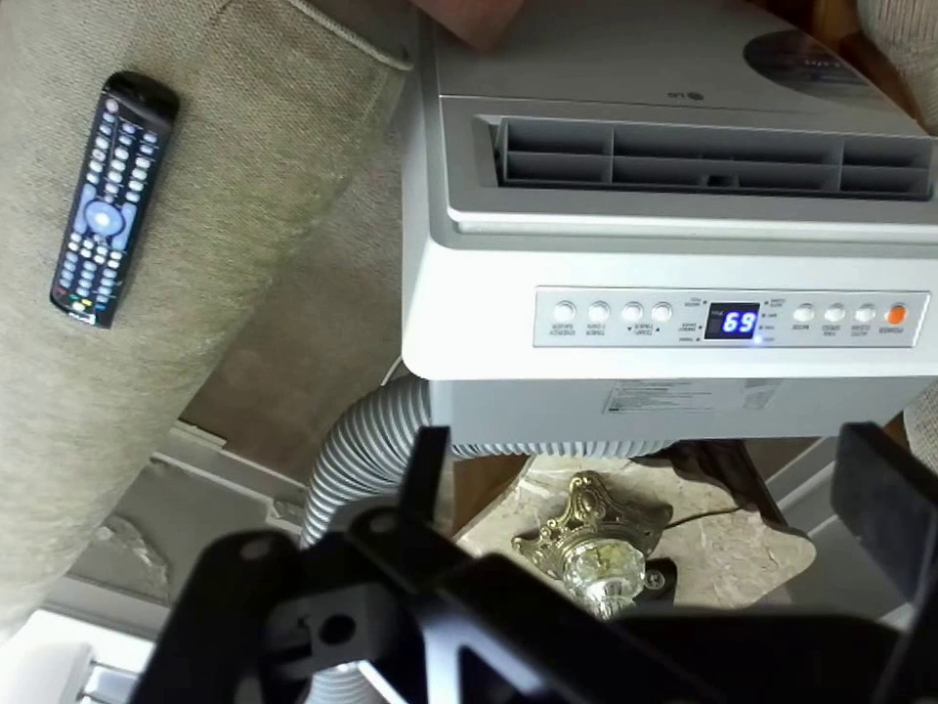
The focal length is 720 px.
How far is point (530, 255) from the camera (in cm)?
50.0
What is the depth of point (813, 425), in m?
0.685
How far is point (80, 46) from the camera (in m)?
0.511
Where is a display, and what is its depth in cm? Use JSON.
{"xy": [731, 316], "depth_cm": 54.4}
